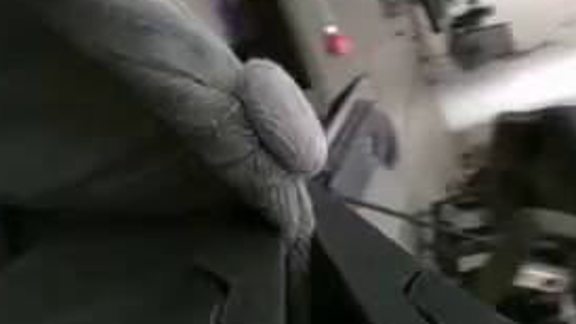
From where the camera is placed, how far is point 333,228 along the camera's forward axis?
8.9cm

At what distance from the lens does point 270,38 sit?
34.51 inches

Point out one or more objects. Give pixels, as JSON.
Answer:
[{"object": "top button", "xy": [278, 129]}]

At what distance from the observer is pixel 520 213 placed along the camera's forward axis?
304mm

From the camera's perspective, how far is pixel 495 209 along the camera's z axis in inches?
18.30

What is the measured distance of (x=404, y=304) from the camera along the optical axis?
0.070 metres

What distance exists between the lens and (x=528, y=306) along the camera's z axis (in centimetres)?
32.1

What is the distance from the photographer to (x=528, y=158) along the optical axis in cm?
41.2
